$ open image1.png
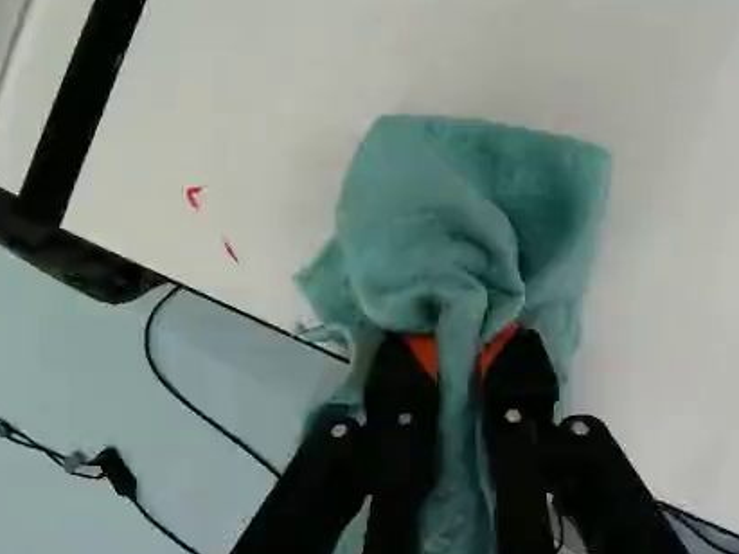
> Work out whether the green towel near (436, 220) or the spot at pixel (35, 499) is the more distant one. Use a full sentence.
For the green towel near (436, 220) versus the spot at pixel (35, 499), the deeper object is the spot at pixel (35, 499).
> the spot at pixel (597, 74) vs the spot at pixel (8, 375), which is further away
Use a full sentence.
Checking the spot at pixel (597, 74) against the spot at pixel (8, 375), the farther from the camera turns out to be the spot at pixel (8, 375).
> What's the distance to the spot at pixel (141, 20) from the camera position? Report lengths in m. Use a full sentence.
Along the camera's viewing axis, the spot at pixel (141, 20) is 0.236 m out.
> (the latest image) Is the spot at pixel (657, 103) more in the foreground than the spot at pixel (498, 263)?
No.
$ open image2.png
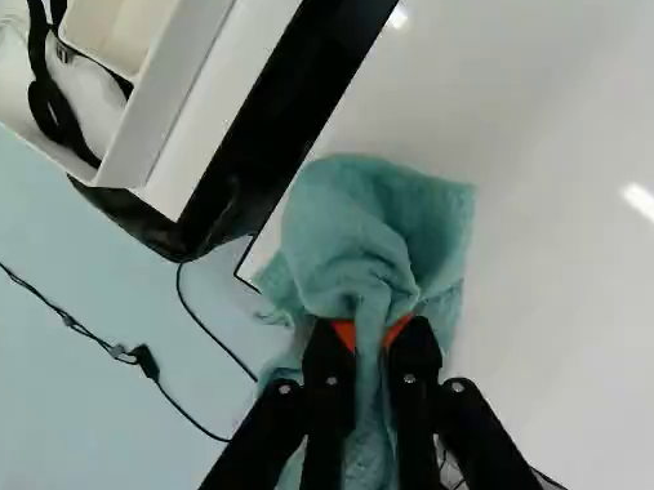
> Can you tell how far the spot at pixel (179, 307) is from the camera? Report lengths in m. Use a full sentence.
Looking through the camera, the spot at pixel (179, 307) is about 1.161 m away.
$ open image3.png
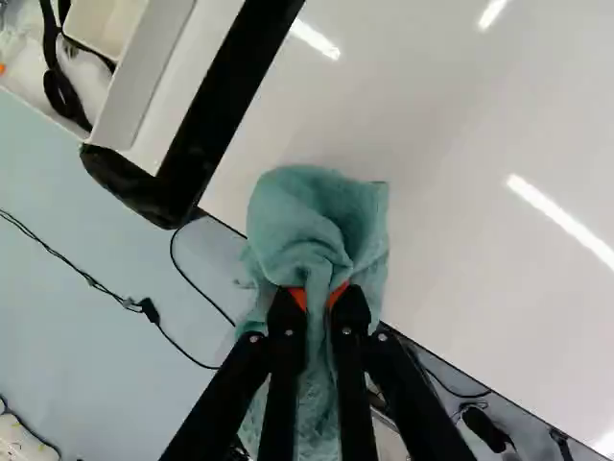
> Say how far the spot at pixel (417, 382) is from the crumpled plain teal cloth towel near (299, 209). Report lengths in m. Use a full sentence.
distance from the spot at pixel (417, 382) to the crumpled plain teal cloth towel near (299, 209) is roughly 0.107 m
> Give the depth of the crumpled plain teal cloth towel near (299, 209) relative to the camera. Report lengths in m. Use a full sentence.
The scene depth at the crumpled plain teal cloth towel near (299, 209) is 0.143 m.
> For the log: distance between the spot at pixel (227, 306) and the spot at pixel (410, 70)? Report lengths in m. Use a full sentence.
Between the spot at pixel (227, 306) and the spot at pixel (410, 70), the distance is 1.136 m.
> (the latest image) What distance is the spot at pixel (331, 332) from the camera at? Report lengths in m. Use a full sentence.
Looking through the camera, the spot at pixel (331, 332) is about 0.129 m away.
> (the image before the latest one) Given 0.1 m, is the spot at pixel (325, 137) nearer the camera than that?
No.
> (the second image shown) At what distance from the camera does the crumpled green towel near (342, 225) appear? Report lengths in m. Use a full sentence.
The estimated depth of the crumpled green towel near (342, 225) from the camera is 0.144 m.
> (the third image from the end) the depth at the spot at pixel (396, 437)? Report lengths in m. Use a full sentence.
The spot at pixel (396, 437) lies at roughly 0.126 m from the camera.
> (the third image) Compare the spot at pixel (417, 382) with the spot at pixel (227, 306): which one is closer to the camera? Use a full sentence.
Of the two, the spot at pixel (417, 382) and the spot at pixel (227, 306), the one nearest the camera is the spot at pixel (417, 382).
